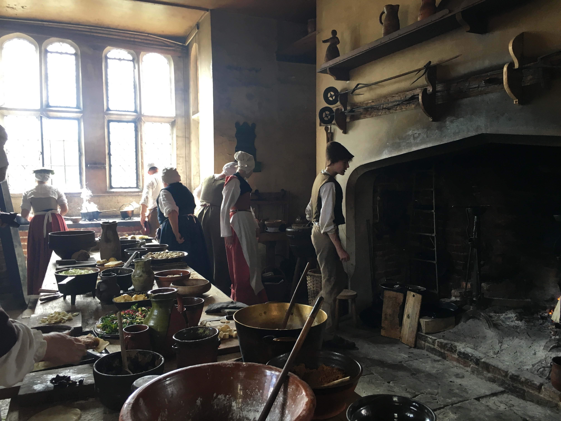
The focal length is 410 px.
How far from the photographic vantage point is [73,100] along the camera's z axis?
22.9ft

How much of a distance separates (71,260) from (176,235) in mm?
1385

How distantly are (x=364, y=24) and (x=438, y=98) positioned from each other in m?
1.23

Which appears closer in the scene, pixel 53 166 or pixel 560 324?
pixel 560 324

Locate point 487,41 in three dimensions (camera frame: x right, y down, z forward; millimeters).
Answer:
(1414, -1155, 2805)

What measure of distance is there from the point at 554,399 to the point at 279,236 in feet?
11.7

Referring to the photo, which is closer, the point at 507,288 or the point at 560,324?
the point at 560,324

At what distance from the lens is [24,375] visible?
1.20 m

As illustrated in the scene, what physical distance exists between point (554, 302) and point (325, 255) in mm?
1997

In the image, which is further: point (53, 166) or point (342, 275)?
point (53, 166)

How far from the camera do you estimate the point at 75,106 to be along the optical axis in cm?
697

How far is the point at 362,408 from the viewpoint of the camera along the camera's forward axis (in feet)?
3.51

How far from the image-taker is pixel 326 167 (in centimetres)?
369

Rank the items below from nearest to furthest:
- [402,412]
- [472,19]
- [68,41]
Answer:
[402,412], [472,19], [68,41]

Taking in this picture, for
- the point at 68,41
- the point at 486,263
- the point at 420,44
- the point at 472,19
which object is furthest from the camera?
the point at 68,41

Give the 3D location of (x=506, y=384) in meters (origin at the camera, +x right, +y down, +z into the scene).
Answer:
(1.60, 1.23, 2.91)

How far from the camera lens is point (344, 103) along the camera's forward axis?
13.9ft

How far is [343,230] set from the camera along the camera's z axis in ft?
14.6

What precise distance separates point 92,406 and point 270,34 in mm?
6181

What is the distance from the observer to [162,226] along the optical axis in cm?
436

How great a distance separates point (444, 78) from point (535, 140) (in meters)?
0.88

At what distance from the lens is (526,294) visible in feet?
12.3

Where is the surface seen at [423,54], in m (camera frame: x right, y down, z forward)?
(1.16, -1.27, 3.34)
